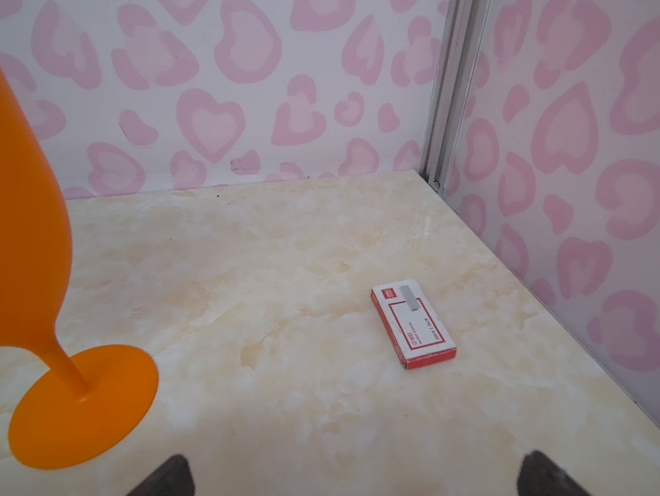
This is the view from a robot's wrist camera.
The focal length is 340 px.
Please, the length of the small red-and-white box? (in centimetres) Just the number. 7.1
